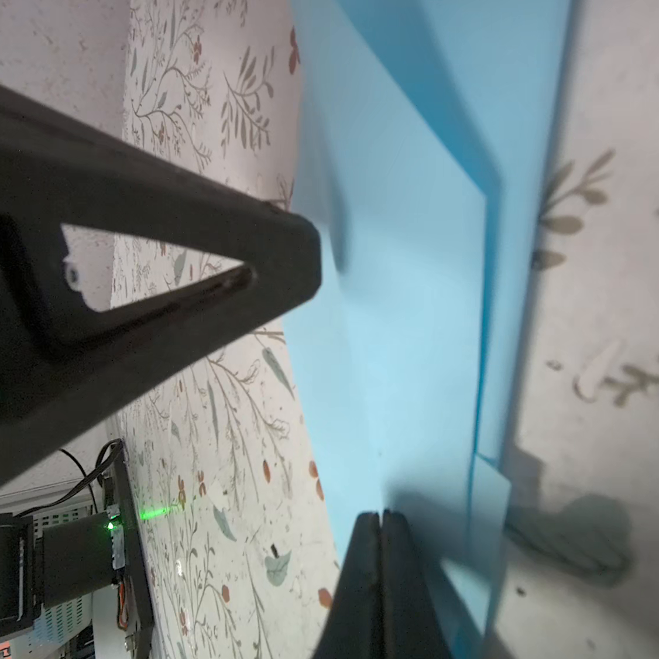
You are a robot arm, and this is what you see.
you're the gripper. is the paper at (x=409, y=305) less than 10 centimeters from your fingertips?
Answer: Yes
